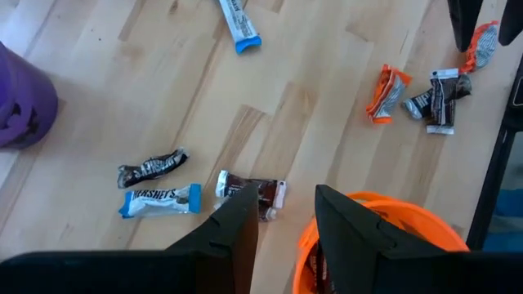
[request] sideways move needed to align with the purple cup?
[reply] 25.3 cm left
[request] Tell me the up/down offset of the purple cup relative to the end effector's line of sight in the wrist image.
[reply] 1.8 cm up
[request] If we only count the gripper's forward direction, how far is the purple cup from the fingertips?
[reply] 17.6 cm
